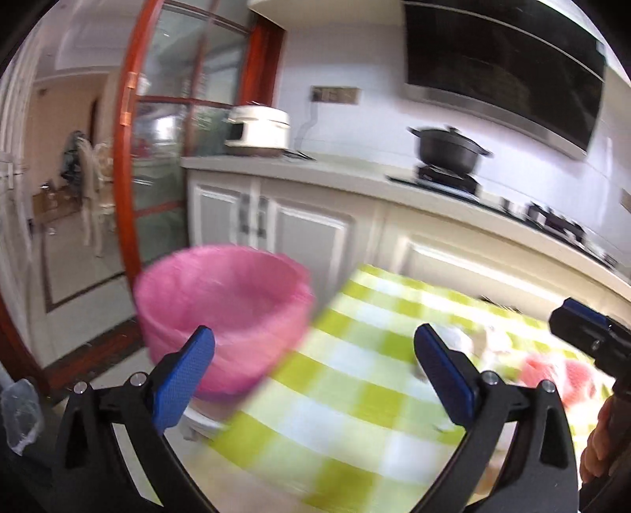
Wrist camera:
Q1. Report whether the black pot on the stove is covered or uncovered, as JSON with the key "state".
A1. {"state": "covered"}

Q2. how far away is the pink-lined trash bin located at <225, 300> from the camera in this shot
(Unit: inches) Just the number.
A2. 17.0

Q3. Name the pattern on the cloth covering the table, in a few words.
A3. checked pattern

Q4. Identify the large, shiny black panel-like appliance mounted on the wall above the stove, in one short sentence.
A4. It is a range hood.

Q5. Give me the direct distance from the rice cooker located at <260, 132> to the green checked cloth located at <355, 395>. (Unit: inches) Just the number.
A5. 37.7

